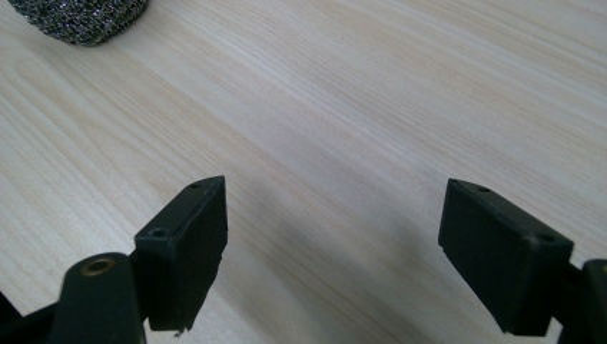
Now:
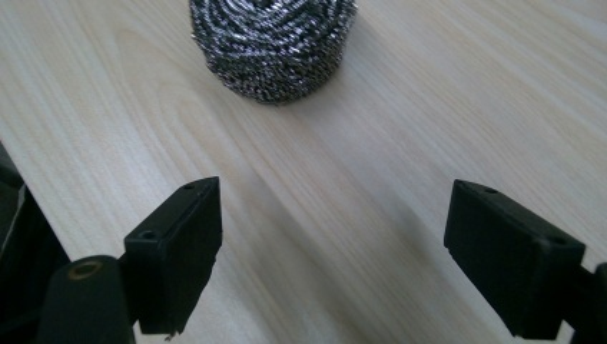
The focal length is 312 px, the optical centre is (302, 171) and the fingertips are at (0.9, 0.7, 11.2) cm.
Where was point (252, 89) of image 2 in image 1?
[61, 26]
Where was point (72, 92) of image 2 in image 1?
out of view
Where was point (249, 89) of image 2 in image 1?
[59, 27]
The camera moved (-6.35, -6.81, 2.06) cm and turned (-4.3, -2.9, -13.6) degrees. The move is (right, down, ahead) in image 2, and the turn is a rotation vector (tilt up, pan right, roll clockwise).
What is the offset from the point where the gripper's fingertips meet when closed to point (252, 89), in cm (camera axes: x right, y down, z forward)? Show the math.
In image 1: (61, 26)
Lens distortion: small
With the camera's turn undone = (61, 26) rotated by (4.3, 2.9, 13.6) degrees = (118, -50)
Disparity in y = -50 - 89 = -139 px
Pixels from centre = -50 - 171 = -221 px
Depth = (focal length * move down - pixels from centre * move ahead) / disparity = (312 * (-6.81) - (-221) * 2.06) / (-139) = (-2124.72 - (-455.26)) / (-139) = -1669.46 / (-139) = 12.0 cm
Right of the camera = (x - centre x) * depth / focal length = (252 - 302) * 12.0 / 312 = -1.9 cm
Down from the camera = (y - centre y) * depth / focal length = (89 - 171) * 12.0 / 312 = -3.2 cm
Offset = (right, down, depth) - fingertips = (-1.9, -3.2, 12.0) - (0.9, 0.7, 11.2) = (-2.8, -3.9, 0.8) cm
Is that point where the fingertips would close? no
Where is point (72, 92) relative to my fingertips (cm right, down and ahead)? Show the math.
In image 1: out of view, so can't triangulate
Depth: about 14.0 cm
Right of the camera: about -10.5 cm
Down from the camera: about -3.6 cm
Offset = (right, down, depth) - fingertips = (-10.5, -3.6, 14.0) - (0.9, 0.7, 11.2) = (-11.4, -4.3, 2.8) cm
Is that point where the fingertips would close? no
